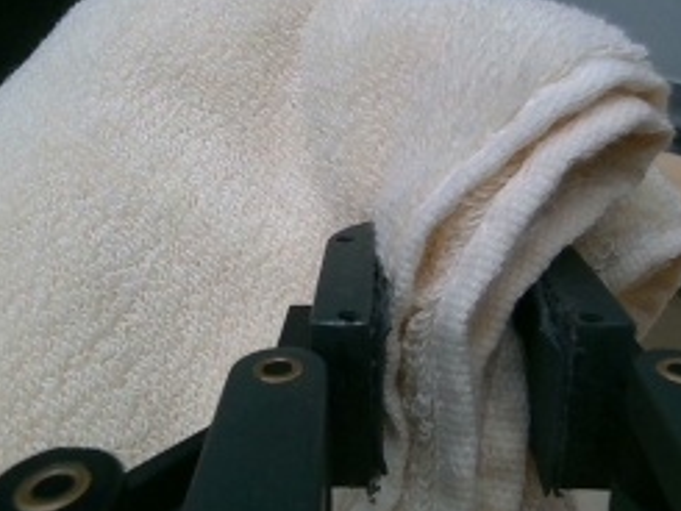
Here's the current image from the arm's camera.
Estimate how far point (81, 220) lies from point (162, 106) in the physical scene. 26 millimeters
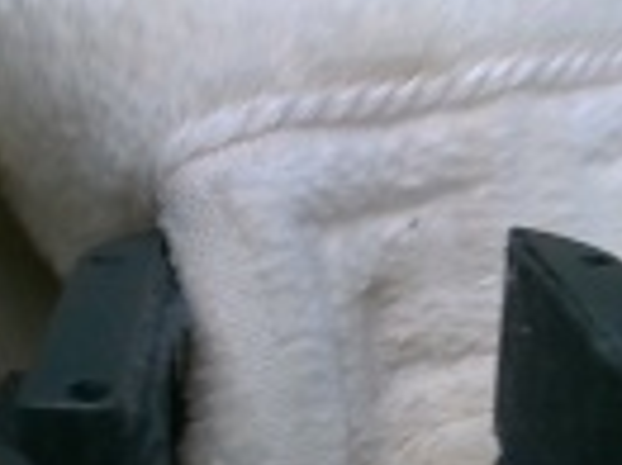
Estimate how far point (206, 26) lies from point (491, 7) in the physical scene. 50 millimeters
